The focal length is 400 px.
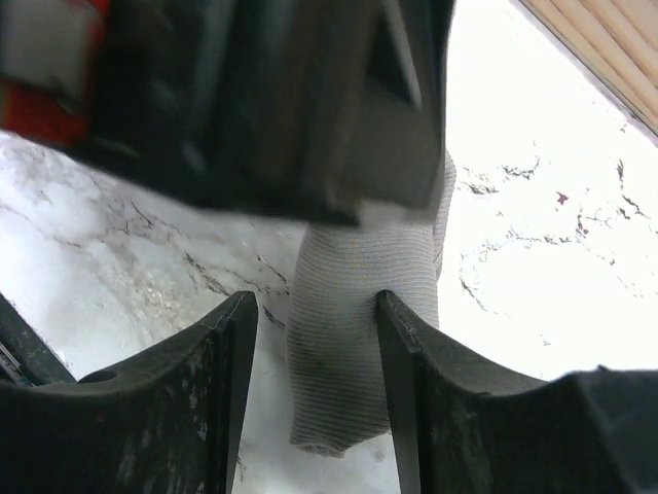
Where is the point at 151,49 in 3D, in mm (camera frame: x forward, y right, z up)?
(37, -17, 18)

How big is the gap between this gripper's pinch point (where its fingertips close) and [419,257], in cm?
4.2

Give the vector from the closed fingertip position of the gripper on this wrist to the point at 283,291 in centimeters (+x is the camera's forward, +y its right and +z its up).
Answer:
(2.4, -1.5, 0.2)

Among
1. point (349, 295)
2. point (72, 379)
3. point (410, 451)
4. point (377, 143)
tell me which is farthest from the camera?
point (72, 379)

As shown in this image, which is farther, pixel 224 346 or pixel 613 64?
pixel 613 64

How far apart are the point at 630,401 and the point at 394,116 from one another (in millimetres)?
55

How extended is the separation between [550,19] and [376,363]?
181 millimetres

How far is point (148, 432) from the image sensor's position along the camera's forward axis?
2.51 inches

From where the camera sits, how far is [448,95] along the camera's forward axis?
0.188 m

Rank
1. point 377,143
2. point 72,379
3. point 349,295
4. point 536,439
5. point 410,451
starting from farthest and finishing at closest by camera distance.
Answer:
point 72,379
point 349,295
point 410,451
point 377,143
point 536,439

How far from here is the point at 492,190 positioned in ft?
0.605

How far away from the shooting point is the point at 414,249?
0.489ft

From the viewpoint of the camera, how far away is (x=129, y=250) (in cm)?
17.1

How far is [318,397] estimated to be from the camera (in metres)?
0.144

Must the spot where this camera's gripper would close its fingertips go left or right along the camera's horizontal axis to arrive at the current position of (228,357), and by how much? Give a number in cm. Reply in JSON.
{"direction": "left", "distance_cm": 2.2}

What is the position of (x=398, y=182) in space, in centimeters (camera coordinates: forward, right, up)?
(7.8, 1.3, 1.3)

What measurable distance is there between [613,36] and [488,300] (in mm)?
128

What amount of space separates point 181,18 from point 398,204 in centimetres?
5.5

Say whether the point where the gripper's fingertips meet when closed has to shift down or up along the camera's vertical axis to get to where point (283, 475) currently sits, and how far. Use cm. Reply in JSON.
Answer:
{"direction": "down", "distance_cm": 7.3}

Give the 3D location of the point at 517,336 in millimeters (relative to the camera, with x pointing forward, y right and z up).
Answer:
(177, 82, -38)

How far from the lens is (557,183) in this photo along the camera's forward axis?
0.187 metres

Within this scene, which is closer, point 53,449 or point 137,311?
point 53,449

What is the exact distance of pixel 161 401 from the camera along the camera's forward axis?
69mm

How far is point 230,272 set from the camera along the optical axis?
17.2 centimetres

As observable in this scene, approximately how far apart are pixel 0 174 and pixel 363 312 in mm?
165

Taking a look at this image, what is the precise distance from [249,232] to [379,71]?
11.9cm

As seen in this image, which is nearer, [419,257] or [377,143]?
[377,143]
